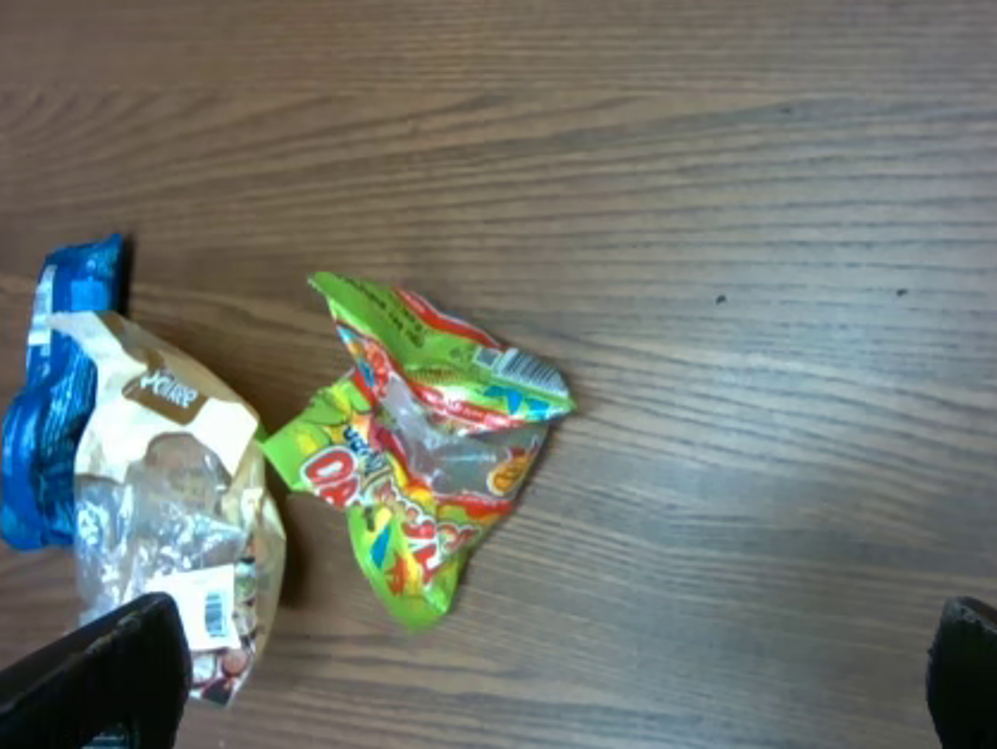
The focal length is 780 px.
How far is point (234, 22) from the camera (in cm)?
46.6
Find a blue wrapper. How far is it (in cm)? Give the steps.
Pixel: (79, 273)
Opposite edges: (23, 550), (87, 244)
Size in the image = √((87 − 23)² + (550 − 244)²) = 313 px
Real size ≈ 18.3 cm
Distance from the camera = focal length × real size ÷ size in the image = 780 × 18.3 ÷ 313 = 45.6 cm
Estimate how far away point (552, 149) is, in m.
0.394
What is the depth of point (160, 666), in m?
0.090
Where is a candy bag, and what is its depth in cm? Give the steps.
Pixel: (182, 535)
Opposite edges: (78, 515), (268, 496)
Size in the image = √((268 − 78)² + (515 − 496)²) = 191 px
Real size ≈ 10.2 cm
Distance from the camera = focal length × real size ÷ size in the image = 780 × 10.2 ÷ 191 = 41.7 cm
